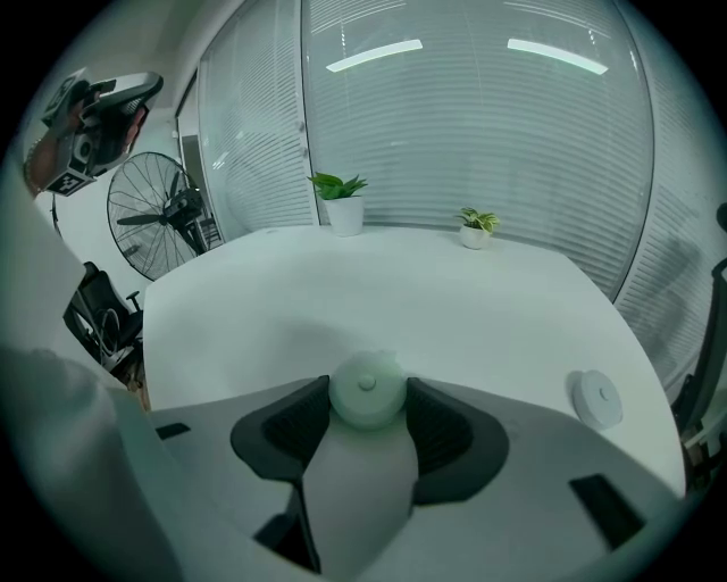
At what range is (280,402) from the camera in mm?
64

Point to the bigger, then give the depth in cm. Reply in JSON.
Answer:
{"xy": [342, 190], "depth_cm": 36.7}

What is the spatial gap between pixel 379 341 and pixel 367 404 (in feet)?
0.198

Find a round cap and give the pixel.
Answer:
[596,399]

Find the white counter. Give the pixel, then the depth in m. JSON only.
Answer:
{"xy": [375, 291], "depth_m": 0.209}

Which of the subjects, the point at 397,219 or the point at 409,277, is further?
the point at 397,219

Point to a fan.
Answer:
[158, 216]

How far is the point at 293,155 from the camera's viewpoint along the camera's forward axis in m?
0.532

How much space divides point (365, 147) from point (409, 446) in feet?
2.135

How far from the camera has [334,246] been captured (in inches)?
15.18

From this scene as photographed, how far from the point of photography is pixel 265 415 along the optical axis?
0.176ft

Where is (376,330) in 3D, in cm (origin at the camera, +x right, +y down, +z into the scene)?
(1.0, 3.3, 15.5)

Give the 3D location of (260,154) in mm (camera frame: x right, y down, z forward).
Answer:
(-487, -654, 591)

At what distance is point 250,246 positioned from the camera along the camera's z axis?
1.684 feet

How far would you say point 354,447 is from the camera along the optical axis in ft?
0.252

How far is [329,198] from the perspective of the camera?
376mm

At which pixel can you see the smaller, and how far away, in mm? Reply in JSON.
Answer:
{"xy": [478, 223], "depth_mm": 274}

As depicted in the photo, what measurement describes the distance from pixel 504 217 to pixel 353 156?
48.7 centimetres

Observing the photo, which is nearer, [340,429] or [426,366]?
[340,429]

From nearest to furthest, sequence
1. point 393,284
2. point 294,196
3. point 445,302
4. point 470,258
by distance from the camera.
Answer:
point 445,302 < point 393,284 < point 470,258 < point 294,196

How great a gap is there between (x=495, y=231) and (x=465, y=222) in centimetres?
9.1

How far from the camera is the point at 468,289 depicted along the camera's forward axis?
0.190m
